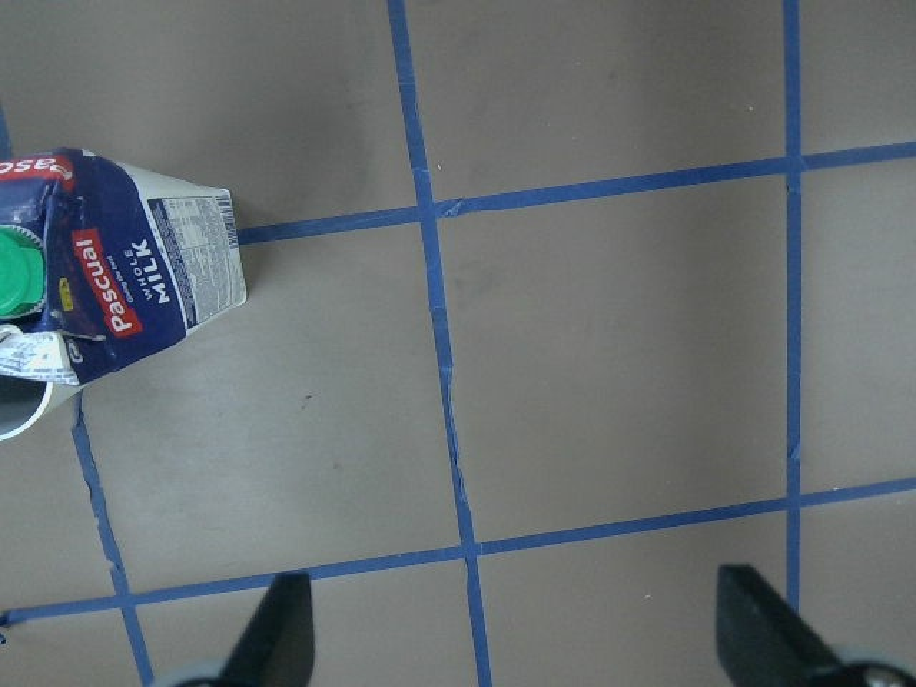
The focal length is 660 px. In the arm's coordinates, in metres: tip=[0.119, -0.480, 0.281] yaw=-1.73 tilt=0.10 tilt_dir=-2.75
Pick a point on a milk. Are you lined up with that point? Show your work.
Milk: pixel (122, 264)
Going straight down, the gripper lands at: (458, 357)
Error right in the image ≈ -0.149 m
Error up in the image ≈ 0.072 m
Image right, in the arm's axes = (cos(yaw), sin(yaw)) = (cos(-1.73), sin(-1.73)) = (-0.159, -0.987)
Image up, in the arm's axes = (-sin(yaw), cos(yaw)) = (0.987, -0.159)
Move = error right · image right + error up · image up = -0.149 · (-0.159, -0.987) + 0.072 · (0.987, -0.159) = (0.095, 0.136) m
Target = tip + move = (0.119, -0.480) + (0.095, 0.136) = (0.214, -0.344) m
Distance to move = √(0.095² + 0.136²) = 0.166 m
Lined up (within 0.02 m)? 0.166 ≥ 0.02, so no
